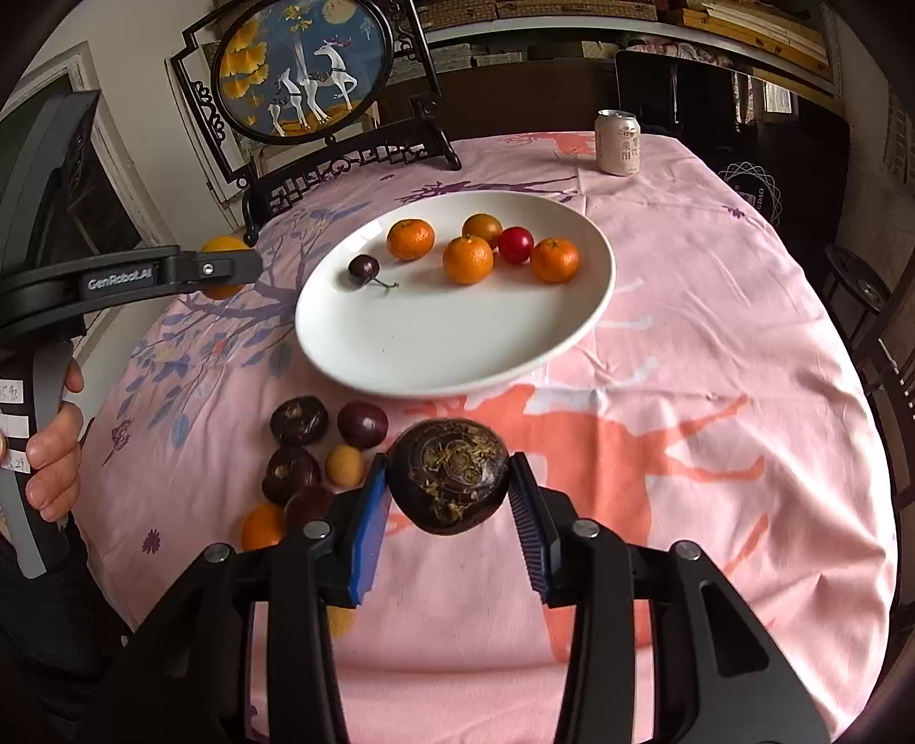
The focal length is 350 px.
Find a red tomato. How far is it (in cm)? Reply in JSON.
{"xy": [516, 244], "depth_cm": 26.8}
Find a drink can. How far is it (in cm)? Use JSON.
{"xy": [617, 133], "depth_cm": 34.0}
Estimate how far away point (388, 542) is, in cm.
17.3
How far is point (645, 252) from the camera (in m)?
0.27
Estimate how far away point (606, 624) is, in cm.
4.5
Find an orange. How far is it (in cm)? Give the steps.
Location: (468, 257)
Edge pixels: (442, 260), (493, 260)
Apparent size = 493 - 442 = 51 px
Actual size: about 3.9 cm
Distance = focal length * actual size / apparent size = 350 * 3.9 / 51 = 26.8 cm
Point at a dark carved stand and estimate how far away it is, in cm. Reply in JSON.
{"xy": [417, 138], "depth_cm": 50.7}
